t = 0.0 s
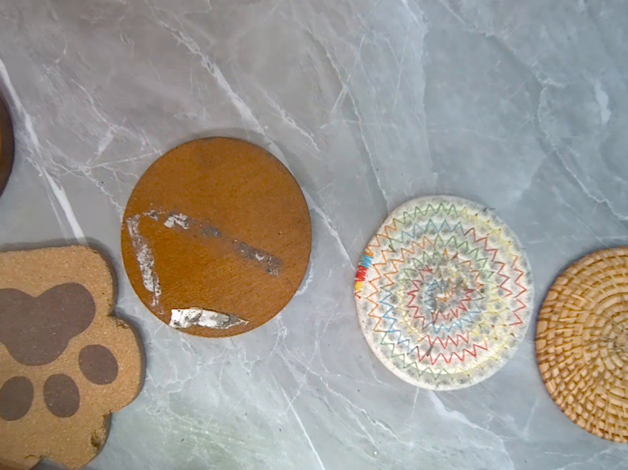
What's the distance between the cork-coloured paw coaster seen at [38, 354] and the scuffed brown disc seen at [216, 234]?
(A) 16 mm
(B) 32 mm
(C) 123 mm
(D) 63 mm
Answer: (C)
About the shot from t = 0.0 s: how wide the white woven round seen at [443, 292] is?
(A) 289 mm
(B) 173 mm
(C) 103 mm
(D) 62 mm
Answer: (C)
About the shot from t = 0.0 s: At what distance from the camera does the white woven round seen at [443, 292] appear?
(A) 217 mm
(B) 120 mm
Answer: (A)
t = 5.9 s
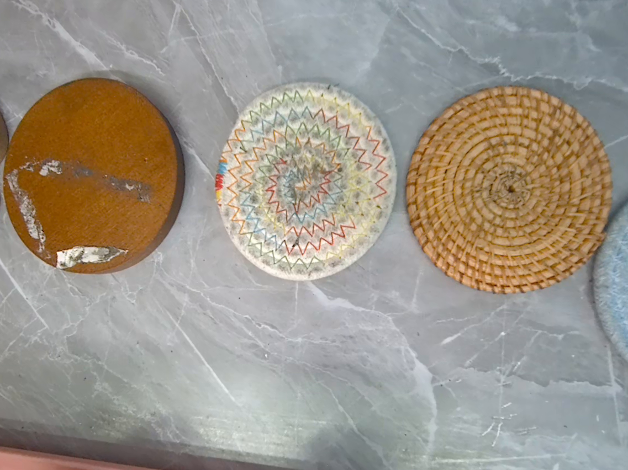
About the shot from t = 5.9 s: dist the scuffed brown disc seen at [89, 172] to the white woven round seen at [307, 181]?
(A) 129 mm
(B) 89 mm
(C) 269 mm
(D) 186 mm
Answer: (A)
